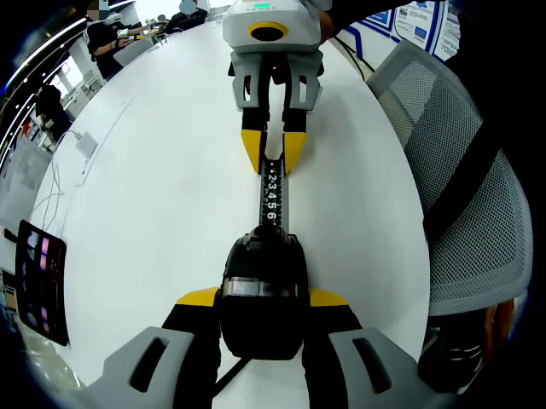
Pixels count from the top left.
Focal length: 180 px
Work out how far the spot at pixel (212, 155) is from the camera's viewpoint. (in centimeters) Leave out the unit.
21.8
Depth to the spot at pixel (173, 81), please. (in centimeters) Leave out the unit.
33.1
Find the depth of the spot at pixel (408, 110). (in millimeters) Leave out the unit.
215
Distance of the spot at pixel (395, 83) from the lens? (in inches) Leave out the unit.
8.7
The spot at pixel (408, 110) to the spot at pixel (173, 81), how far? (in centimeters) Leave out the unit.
52.9
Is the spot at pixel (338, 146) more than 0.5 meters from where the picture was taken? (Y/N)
N
